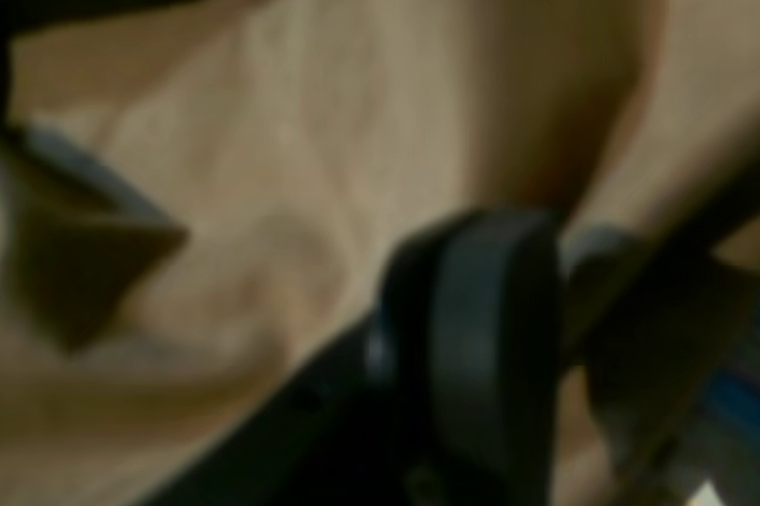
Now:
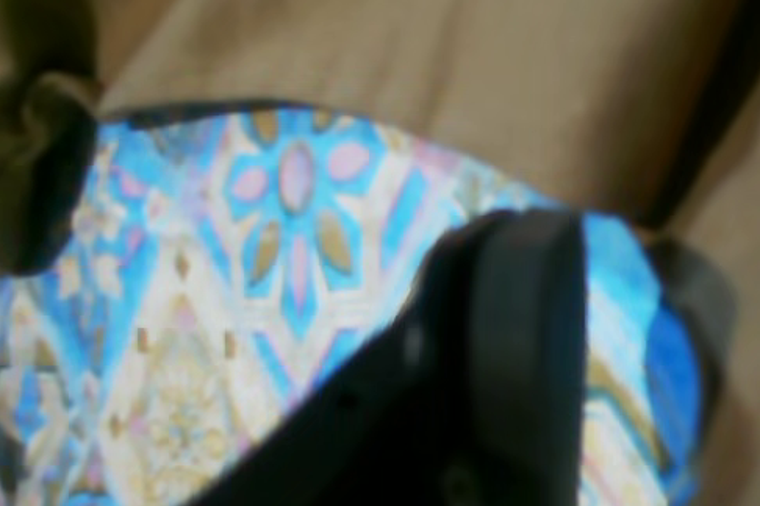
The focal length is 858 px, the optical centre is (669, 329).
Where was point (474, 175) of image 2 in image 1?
hidden
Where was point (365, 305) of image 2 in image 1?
out of view
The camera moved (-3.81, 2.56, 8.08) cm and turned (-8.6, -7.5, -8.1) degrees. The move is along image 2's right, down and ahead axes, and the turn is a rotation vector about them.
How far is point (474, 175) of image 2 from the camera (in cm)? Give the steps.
Same point in image 1: hidden, so can't triangulate
Depth by eye ≈ 15.5 cm
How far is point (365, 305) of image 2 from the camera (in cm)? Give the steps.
Same point in image 1: out of view, so can't triangulate
Depth by eye ≈ 19.2 cm
